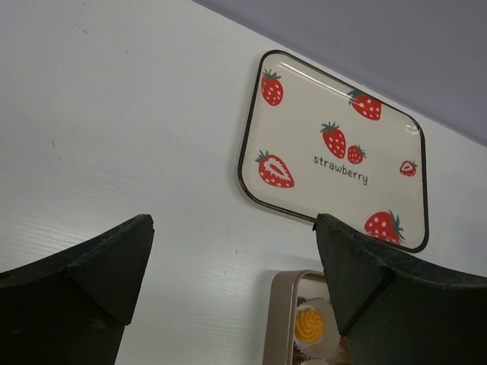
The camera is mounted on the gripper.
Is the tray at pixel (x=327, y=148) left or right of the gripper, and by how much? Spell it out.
fourteen centimetres to the right

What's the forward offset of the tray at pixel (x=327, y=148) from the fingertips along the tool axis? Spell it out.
twenty-seven centimetres

